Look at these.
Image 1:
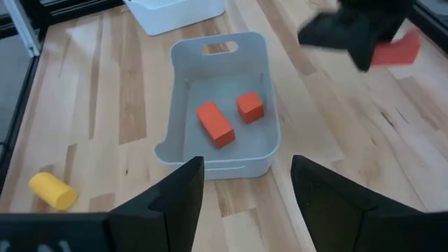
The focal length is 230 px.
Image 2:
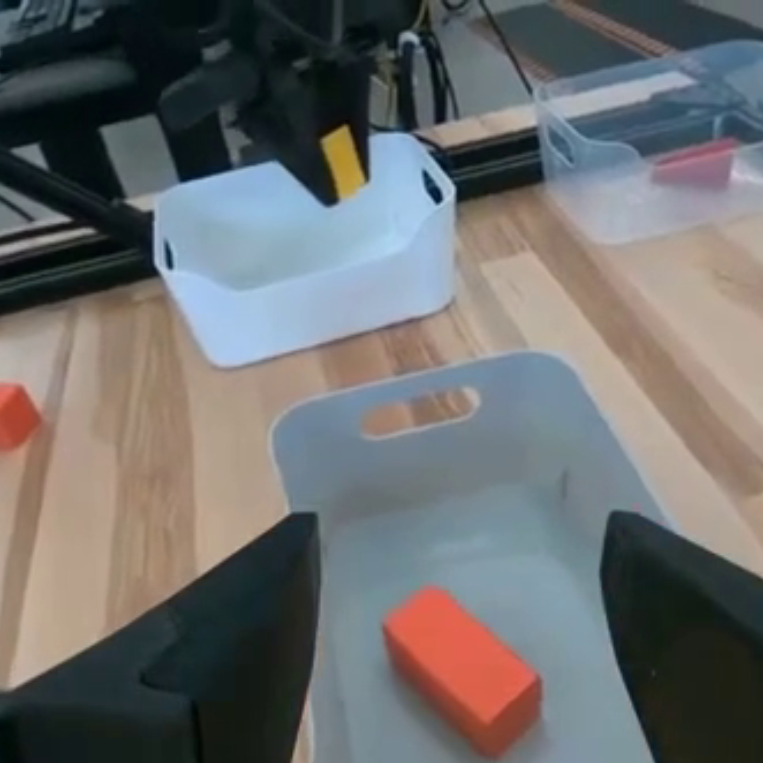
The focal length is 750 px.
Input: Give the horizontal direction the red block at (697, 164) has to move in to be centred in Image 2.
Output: left
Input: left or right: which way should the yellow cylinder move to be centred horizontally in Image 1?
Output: right
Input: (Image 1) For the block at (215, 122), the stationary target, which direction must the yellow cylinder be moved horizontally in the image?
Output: right
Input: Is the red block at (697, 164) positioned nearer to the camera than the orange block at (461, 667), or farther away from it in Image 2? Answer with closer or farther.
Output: farther
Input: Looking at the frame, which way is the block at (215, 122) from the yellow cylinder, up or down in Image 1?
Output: up
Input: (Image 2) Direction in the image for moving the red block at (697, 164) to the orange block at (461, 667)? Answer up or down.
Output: down
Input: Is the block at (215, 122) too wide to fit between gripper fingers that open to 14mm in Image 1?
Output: yes
